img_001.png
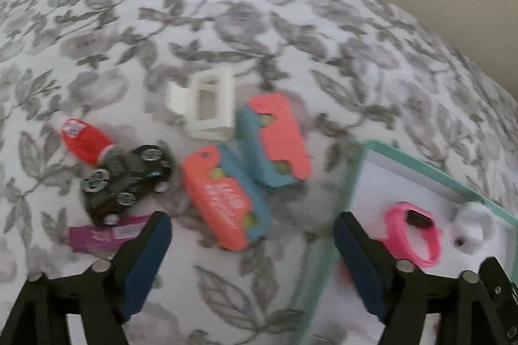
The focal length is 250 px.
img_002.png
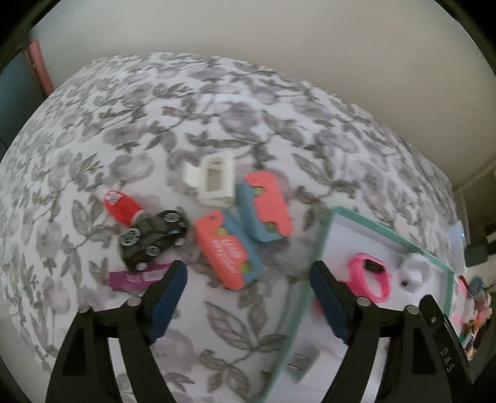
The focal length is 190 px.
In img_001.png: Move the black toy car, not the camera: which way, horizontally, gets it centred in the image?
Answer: right
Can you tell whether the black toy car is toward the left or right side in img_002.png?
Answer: left
